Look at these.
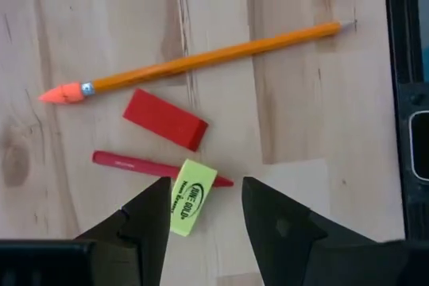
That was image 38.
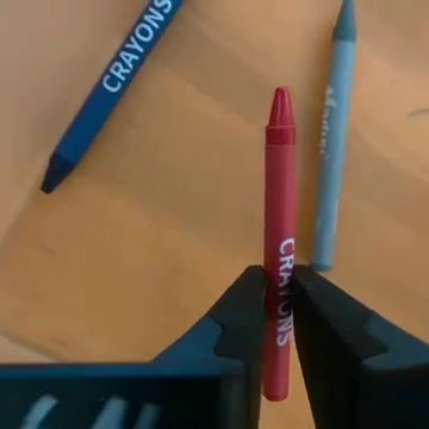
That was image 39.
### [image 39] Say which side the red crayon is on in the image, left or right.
Right.

